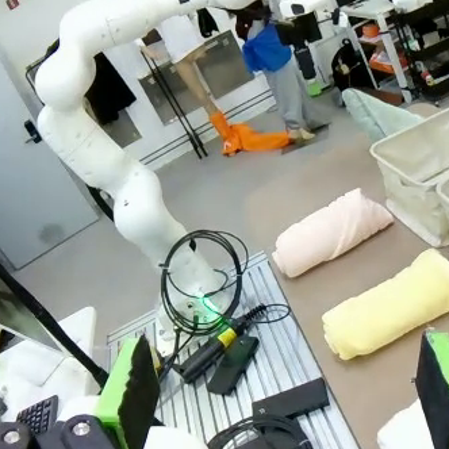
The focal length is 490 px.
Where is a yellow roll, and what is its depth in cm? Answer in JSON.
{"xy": [430, 287], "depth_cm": 69.3}
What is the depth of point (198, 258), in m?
1.143
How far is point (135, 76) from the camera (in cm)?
404.6
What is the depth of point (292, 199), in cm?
121.1
